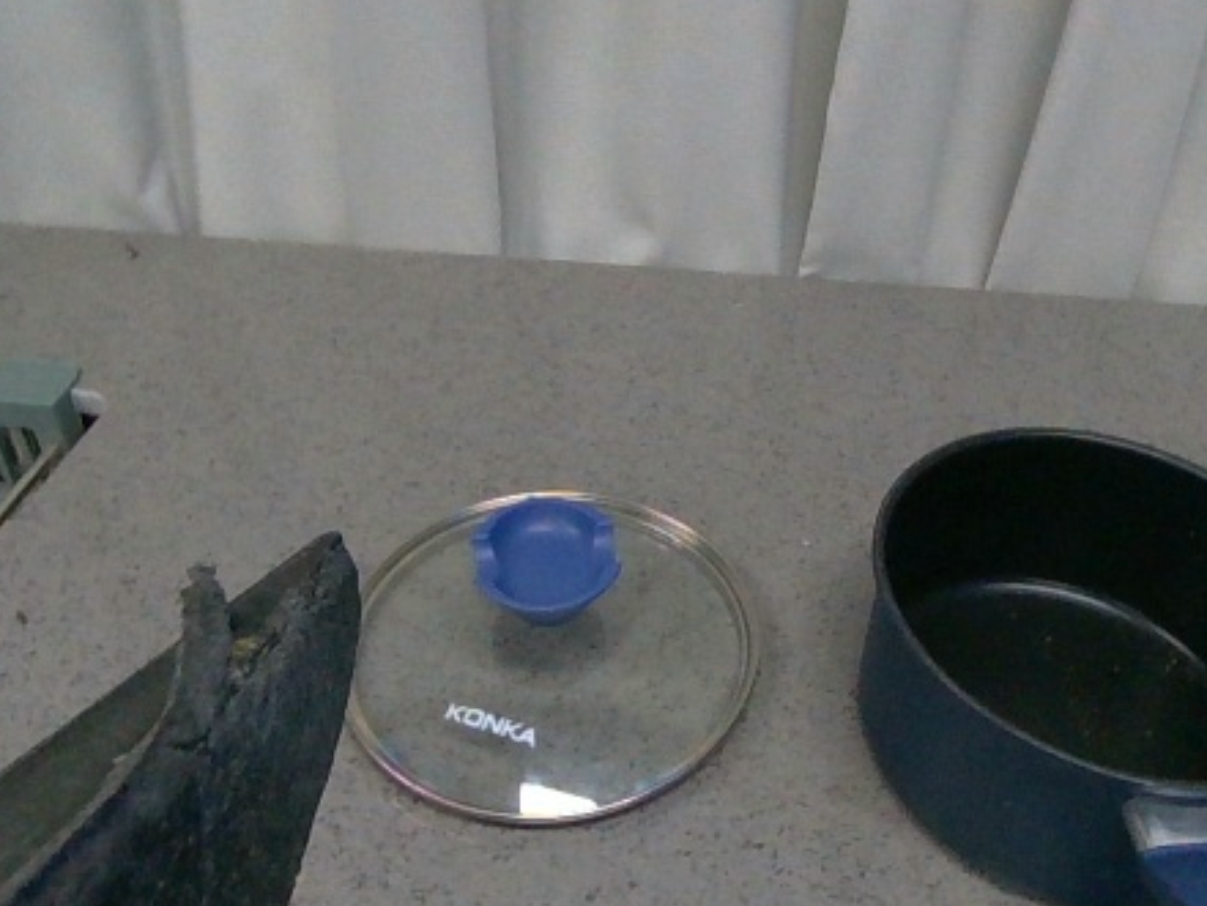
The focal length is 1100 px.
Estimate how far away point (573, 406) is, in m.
0.589
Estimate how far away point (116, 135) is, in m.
0.689
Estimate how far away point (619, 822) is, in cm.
38.3
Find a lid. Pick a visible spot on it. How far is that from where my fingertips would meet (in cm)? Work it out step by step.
Where the fingertips would meet: pixel (815, 574), depth ≈ 10.2 cm
Lid: pixel (556, 644), depth ≈ 44.7 cm
Forward = object depth - fingertip depth = 44.7 - 10.2 = 34.5 cm
Right of the fingertips ≈ -7.1 cm
Down from the fingertips ≈ 9.2 cm
Straight-line distance = √(forward² + right² + down²) = √(34.5² + (-7.1)² + 9.2²) = 36.4 cm
